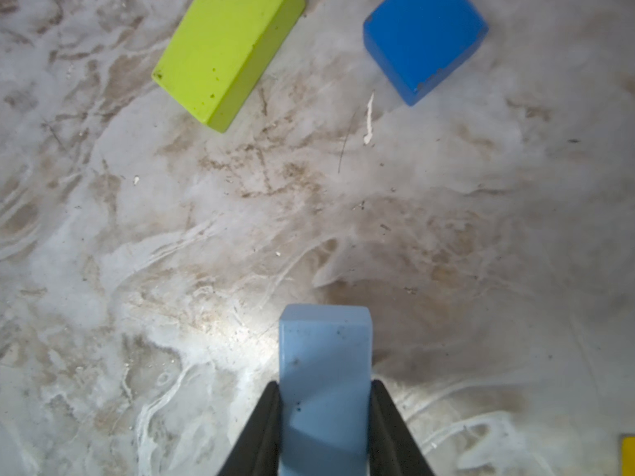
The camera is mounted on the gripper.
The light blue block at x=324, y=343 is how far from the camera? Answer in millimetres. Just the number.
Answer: 85
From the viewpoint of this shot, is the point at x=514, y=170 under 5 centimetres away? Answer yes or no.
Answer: no
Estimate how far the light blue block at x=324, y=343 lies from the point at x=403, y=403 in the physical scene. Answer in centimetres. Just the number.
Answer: 6.0
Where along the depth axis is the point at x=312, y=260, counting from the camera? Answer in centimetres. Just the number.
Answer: 12.1
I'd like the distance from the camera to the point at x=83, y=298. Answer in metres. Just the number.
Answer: 0.146
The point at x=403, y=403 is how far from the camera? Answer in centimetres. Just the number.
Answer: 11.8
